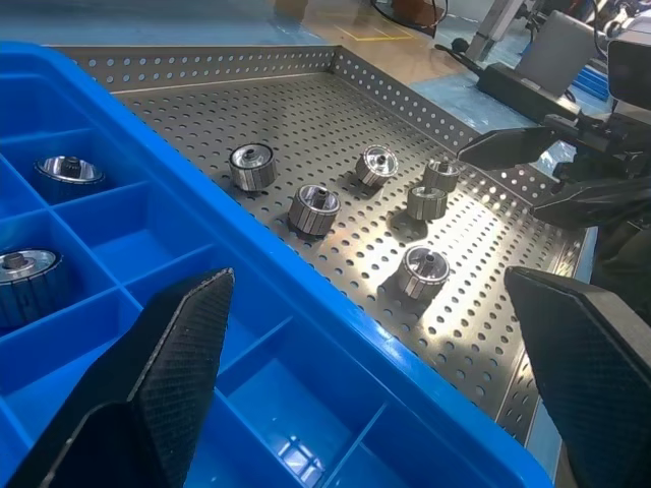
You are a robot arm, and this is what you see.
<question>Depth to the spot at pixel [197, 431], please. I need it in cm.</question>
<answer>Approximately 7.9 cm.</answer>
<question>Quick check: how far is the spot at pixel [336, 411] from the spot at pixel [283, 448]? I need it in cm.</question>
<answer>Estimated: 3.1 cm.</answer>
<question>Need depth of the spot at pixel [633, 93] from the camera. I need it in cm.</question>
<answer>23.5 cm or so.</answer>
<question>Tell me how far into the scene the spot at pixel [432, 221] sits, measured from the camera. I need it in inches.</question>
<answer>The camera is 15.0 in from the spot at pixel [432, 221].</answer>
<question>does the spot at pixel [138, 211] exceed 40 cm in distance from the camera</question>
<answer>no</answer>
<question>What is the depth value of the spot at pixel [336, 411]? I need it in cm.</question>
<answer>About 19.3 cm.</answer>
